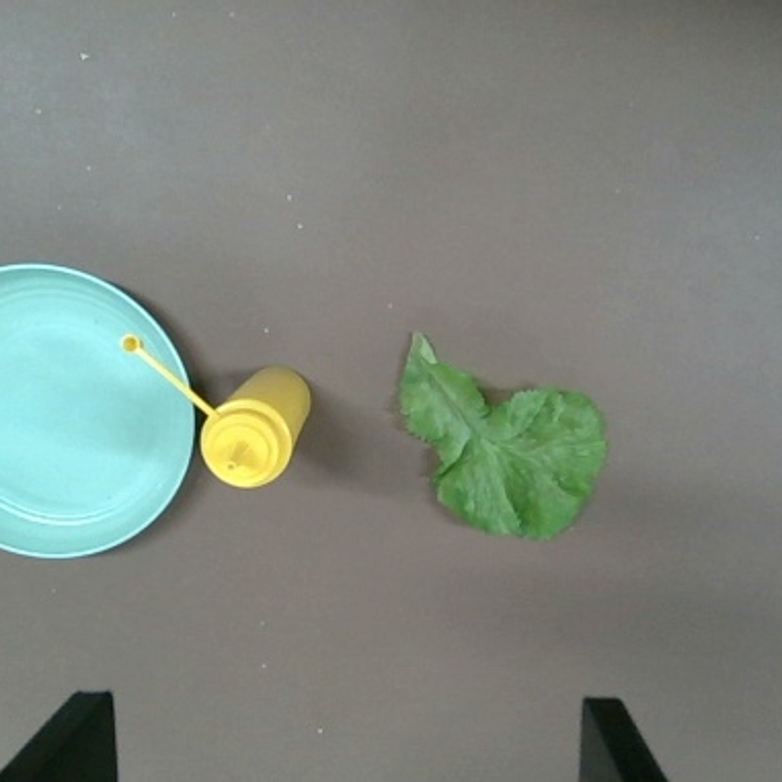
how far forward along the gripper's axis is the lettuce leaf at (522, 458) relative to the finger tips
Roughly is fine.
Approximately 0.39m.

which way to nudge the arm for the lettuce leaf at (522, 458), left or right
Right.

